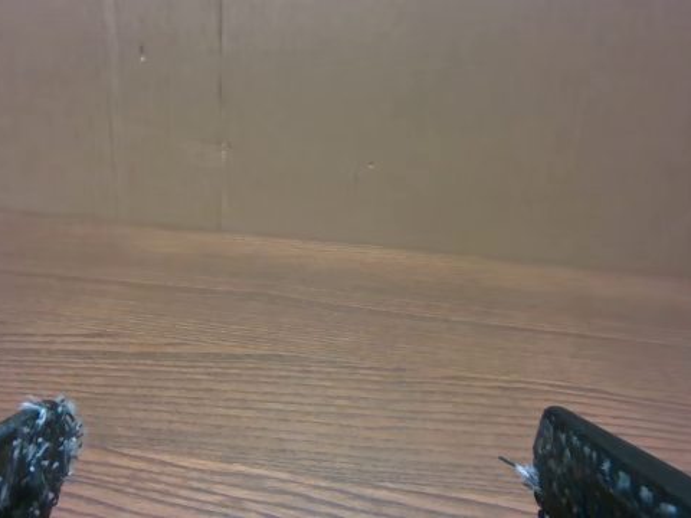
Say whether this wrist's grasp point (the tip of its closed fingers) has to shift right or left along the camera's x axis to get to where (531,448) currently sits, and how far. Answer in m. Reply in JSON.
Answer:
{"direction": "right", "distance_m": 0.140}

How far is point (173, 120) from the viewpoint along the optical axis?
580 mm

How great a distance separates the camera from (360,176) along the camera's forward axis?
604 mm

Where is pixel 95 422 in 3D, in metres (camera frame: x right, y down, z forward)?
(-0.176, 0.115, 0.315)

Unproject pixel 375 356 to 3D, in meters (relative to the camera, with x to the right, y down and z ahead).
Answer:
(0.026, 0.087, 0.421)

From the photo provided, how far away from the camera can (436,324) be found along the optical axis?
1.573ft

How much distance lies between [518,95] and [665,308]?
11.70 inches

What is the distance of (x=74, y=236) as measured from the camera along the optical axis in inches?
22.73

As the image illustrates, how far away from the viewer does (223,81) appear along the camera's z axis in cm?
56.0

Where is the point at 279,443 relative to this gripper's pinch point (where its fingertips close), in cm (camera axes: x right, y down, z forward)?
(-3.8, 9.3, 22.5)

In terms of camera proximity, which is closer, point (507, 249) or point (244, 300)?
point (244, 300)

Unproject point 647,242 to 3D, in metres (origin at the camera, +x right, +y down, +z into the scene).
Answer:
(0.388, -0.022, 0.630)

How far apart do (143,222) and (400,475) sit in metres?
0.498

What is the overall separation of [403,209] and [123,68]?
39.6 cm

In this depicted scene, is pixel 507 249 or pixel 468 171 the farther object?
pixel 507 249

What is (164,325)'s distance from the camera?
0.428 metres

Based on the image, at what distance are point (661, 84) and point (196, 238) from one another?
1.913 ft

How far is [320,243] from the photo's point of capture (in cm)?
63.0

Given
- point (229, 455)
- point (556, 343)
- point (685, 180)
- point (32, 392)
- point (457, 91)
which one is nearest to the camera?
point (229, 455)

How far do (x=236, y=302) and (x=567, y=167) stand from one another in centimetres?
43.2

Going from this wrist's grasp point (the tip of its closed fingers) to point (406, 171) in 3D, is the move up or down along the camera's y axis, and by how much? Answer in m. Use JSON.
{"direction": "up", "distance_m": 0.145}

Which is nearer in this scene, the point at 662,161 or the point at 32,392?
the point at 32,392

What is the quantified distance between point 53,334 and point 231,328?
6.16 inches

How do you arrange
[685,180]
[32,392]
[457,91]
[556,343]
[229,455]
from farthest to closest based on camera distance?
[685,180], [457,91], [556,343], [32,392], [229,455]

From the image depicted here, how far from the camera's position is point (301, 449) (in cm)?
31.7

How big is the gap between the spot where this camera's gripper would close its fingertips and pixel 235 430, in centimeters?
25.7

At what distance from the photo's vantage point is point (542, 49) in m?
0.539
